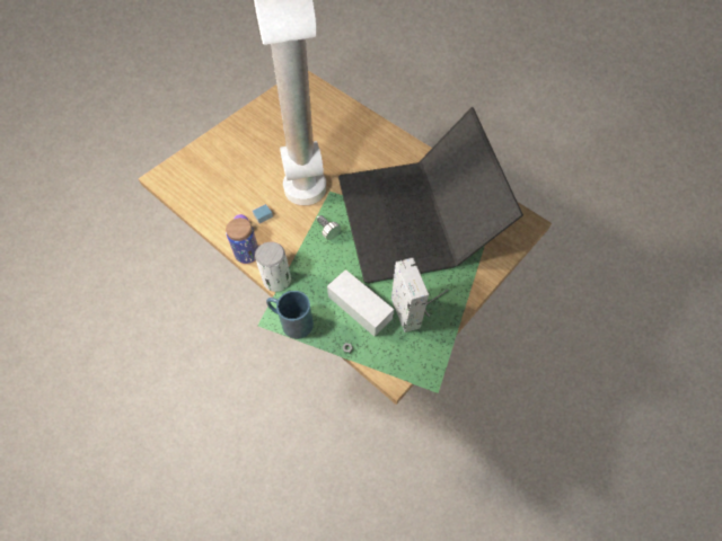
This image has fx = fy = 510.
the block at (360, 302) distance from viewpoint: 1.1 meters
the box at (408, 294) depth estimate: 1.0 meters
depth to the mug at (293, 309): 1.2 meters
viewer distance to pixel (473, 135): 1.3 meters
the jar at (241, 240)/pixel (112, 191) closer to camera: the jar at (241, 240)
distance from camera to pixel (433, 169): 1.4 meters
